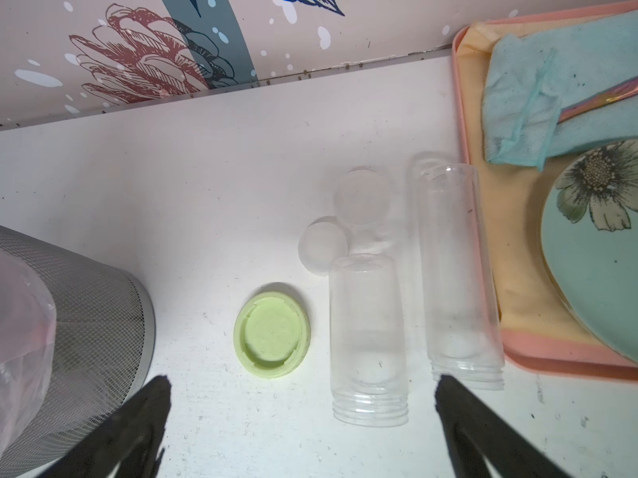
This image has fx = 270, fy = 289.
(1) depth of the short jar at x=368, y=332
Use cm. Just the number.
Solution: 27.5
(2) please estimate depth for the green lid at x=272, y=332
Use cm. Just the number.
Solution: 28.2
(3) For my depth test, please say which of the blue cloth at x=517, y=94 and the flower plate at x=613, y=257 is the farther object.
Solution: blue cloth
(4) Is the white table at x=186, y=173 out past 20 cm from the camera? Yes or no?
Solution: Yes.
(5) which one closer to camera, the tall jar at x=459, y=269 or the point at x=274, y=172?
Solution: tall jar at x=459, y=269
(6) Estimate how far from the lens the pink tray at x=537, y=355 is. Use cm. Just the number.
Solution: 24.9
